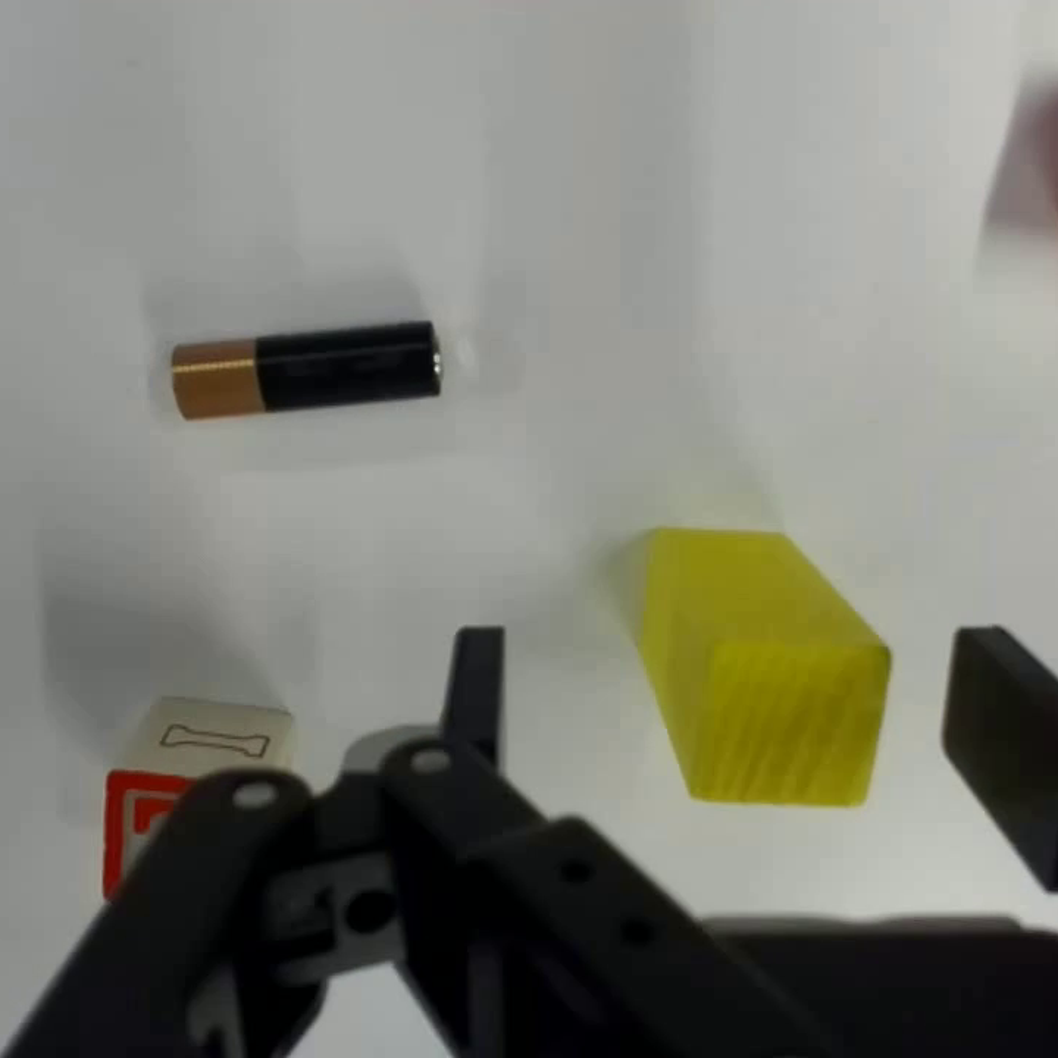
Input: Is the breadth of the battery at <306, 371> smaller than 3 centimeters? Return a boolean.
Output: true
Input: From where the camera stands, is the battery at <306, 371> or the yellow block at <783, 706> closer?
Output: the yellow block
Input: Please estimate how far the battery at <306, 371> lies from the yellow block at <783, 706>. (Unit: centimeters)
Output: 9.7 centimeters
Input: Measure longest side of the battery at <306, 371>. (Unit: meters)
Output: 0.046 meters
